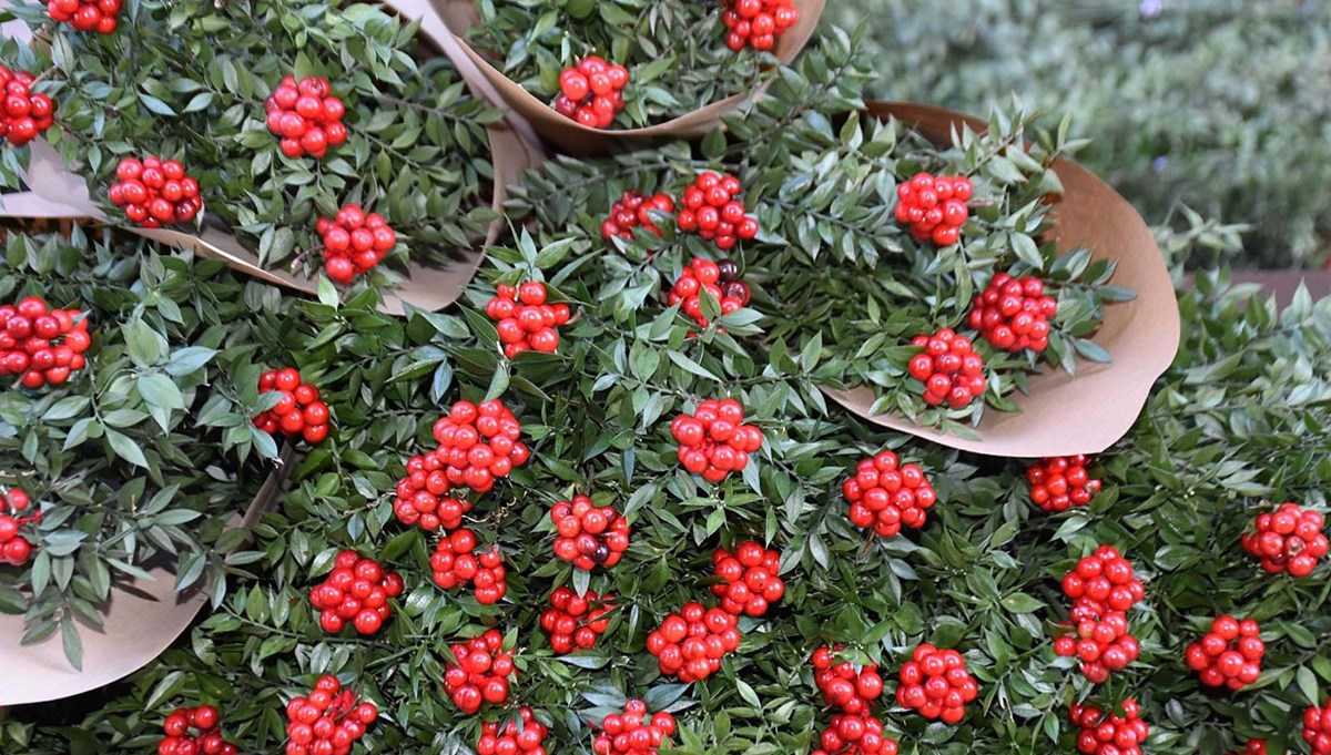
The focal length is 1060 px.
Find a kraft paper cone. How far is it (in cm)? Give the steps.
Position in the image: (1119, 334)
Endpoints: (1060, 159), (1074, 451)
Size in pixels = sqrt((1074 - 1060)^2 + (451 - 159)^2) = 292 px
Physical size: about 14.4 cm
Depth = focal length * physical size / size in pixels = 1060 * 14.4 / 292 = 52.3 cm
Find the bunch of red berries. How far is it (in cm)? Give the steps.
Position in the image: (1100, 613)
Endpoints: (1097, 683), (1105, 546)
Size in pixels = sqrt((1105 - 1097)^2 + (683 - 546)^2) = 137 px
Physical size: about 6.3 cm
Depth = focal length * physical size / size in pixels = 1060 * 6.3 / 137 = 48.7 cm
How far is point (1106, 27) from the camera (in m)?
0.679
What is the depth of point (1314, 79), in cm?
64.4
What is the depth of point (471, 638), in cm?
49.3
